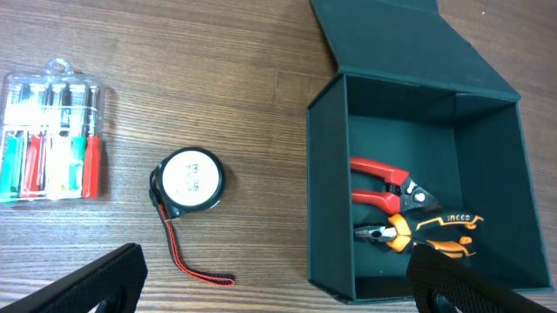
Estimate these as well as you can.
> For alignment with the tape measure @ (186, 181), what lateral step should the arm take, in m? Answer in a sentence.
The TCP must translate sideways to align with the tape measure @ (186, 181), by 0.074 m to the left.
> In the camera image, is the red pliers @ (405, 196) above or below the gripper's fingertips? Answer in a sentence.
In the camera image, the red pliers @ (405, 196) is above the gripper's fingertips.
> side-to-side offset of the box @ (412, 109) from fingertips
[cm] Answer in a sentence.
The left-right offset of the box @ (412, 109) with respect to the end effector is 14.5 cm to the right.
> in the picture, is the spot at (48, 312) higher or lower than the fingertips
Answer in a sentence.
In the picture, the spot at (48, 312) appears lower than the fingertips.
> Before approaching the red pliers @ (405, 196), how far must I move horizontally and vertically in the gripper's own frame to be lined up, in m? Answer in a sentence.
The sideways and vertical offset from the gripper's axis to the red pliers @ (405, 196) is 0.134 m to the right and 0.097 m down.
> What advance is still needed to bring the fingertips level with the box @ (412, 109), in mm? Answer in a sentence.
Depth-wise, along the approach, the box @ (412, 109) lies in front of the fingers by 226 mm.
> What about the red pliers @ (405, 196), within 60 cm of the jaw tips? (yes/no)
yes
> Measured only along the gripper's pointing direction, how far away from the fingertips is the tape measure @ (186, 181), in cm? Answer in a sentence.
Looking down the gripper's axis, the fingertips are behind the tape measure @ (186, 181) by 12.4 cm.
